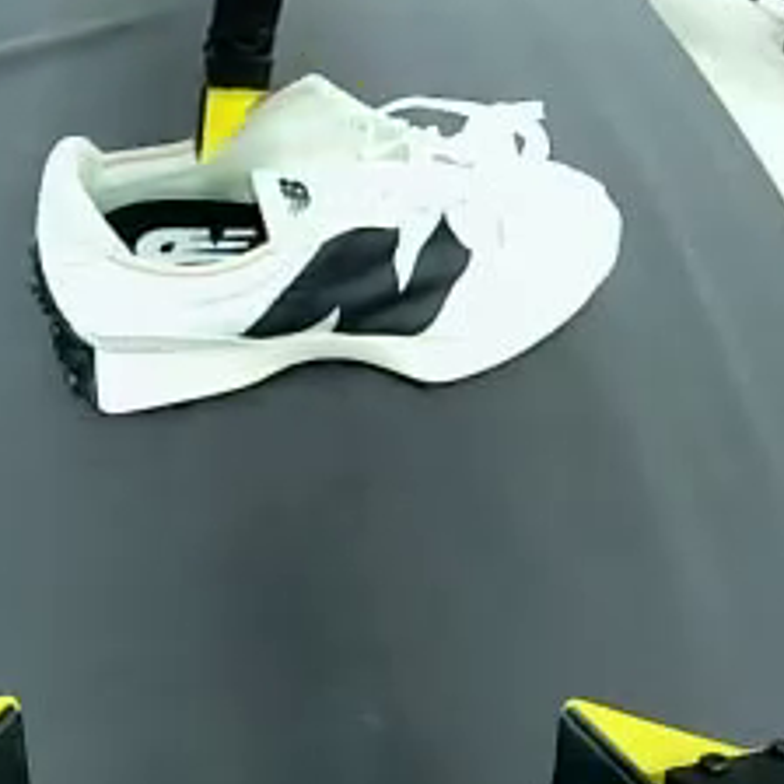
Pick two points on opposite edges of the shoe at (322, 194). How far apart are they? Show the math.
Physical span ≈ 12.5 cm
Edges: (311, 81), (339, 360)
Apparent span = √((339 − 311)² + (360 − 81)²) = 280 px
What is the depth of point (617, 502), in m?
0.334
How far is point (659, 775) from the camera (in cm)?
7.5
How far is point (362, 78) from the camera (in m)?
0.458
